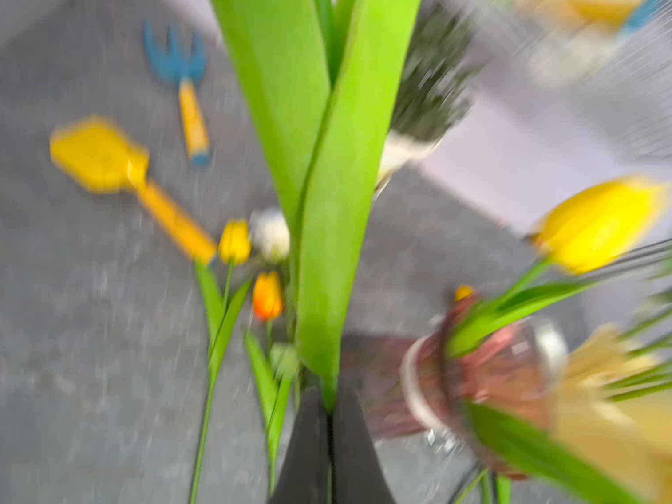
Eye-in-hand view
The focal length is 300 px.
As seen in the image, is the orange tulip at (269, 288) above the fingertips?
yes
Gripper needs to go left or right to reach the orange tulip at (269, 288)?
left
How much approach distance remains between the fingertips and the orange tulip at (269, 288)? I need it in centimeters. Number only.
20.8
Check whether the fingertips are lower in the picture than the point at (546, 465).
no
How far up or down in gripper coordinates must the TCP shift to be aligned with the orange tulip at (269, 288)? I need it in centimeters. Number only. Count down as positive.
11.2
